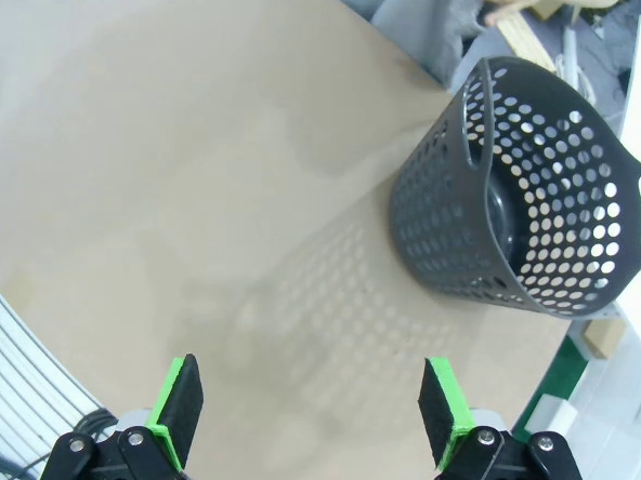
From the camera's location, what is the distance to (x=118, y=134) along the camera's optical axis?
402 millimetres

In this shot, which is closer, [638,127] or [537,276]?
[537,276]

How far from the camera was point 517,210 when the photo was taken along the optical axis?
478 mm

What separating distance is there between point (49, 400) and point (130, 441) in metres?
0.518

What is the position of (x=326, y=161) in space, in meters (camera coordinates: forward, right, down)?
(0.458, 0.007, -0.093)

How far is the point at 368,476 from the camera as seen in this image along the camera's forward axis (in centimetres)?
41.2

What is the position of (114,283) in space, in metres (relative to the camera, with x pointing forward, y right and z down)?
(0.378, -0.220, 0.045)

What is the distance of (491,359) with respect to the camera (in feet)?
1.559

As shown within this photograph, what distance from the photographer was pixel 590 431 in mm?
1169

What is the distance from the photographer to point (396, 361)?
1.450ft

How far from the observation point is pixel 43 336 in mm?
346

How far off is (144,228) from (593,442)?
1665 mm

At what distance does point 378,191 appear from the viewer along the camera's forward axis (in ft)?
1.539

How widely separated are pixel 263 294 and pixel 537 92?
1.169ft

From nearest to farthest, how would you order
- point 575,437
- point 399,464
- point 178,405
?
1. point 178,405
2. point 399,464
3. point 575,437

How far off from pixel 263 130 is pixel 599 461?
1.594 meters

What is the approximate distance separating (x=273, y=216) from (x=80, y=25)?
384 mm

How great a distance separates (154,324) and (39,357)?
0.242 m

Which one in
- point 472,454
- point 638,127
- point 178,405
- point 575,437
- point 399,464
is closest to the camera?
point 472,454

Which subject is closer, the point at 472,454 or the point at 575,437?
the point at 472,454

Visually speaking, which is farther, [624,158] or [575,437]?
[575,437]

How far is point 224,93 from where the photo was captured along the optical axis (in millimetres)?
441

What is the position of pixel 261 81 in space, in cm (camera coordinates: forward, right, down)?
(45.5, -7.2, -19.6)
